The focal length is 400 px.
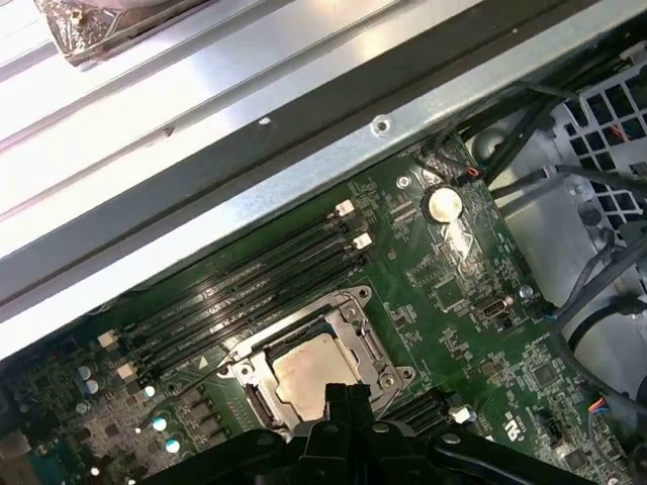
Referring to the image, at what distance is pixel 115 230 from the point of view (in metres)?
0.084

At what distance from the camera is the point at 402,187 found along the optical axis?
238 millimetres

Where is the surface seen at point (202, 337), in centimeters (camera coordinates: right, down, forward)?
(-6.9, 5.3, 23.4)

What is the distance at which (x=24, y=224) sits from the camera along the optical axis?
254 millimetres

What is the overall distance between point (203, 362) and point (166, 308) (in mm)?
38

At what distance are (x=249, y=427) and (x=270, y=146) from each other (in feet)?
0.663

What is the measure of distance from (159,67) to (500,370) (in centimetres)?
28.6

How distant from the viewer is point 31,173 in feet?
0.827

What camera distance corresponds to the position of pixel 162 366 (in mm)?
233

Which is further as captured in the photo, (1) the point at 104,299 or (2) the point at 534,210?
(2) the point at 534,210

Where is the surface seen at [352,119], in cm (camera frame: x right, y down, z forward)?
(0.7, -2.8, 8.7)

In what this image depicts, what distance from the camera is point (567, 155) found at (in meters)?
0.255

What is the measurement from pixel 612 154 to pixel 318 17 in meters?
0.194

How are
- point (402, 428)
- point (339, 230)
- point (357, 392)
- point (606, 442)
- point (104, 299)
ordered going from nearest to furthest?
point (104, 299) → point (402, 428) → point (357, 392) → point (339, 230) → point (606, 442)

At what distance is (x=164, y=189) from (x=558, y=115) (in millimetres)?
253

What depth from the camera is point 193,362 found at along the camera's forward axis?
0.771ft

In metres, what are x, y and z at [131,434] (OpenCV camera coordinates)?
(-0.112, 0.111, 0.234)

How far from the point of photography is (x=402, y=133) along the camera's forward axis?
0.288 ft

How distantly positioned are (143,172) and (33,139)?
0.230ft

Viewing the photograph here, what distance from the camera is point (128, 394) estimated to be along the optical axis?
0.234 m

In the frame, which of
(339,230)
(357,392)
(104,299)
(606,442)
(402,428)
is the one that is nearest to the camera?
(104,299)

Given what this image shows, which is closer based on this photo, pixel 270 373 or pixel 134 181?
pixel 270 373

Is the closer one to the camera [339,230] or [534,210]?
[339,230]
